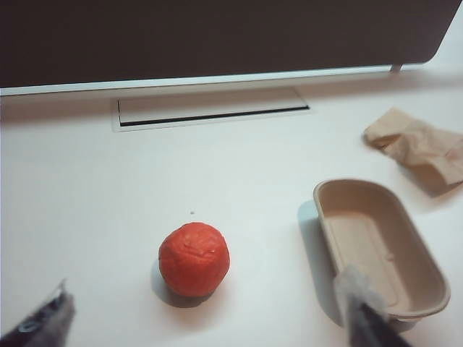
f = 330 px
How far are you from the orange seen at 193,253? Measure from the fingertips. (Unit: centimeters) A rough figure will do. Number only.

22

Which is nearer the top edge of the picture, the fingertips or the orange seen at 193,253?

the orange seen at 193,253

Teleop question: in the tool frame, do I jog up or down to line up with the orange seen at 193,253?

down

